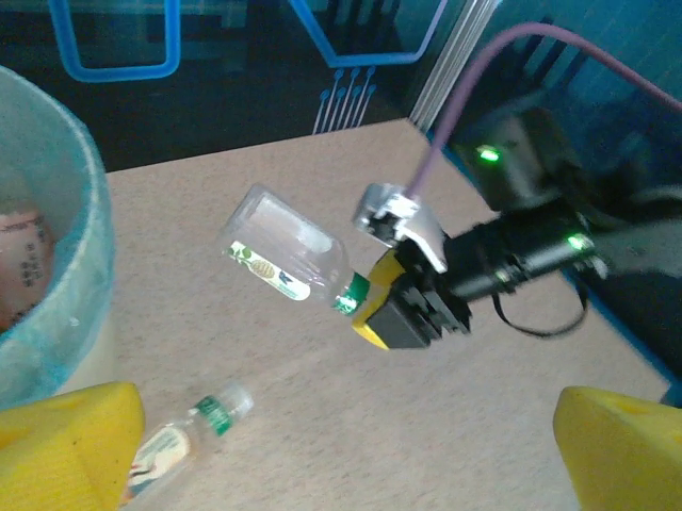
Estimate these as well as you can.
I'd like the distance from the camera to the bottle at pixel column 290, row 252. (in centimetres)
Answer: 33.5 centimetres
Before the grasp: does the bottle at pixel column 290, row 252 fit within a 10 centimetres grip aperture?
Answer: yes
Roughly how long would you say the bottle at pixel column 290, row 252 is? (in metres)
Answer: 0.131 metres
